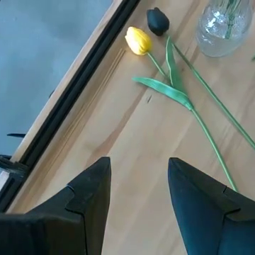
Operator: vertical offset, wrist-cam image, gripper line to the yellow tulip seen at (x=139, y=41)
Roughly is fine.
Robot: Up 0.06 metres
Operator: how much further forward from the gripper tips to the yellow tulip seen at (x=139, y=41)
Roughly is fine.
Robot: 0.30 metres
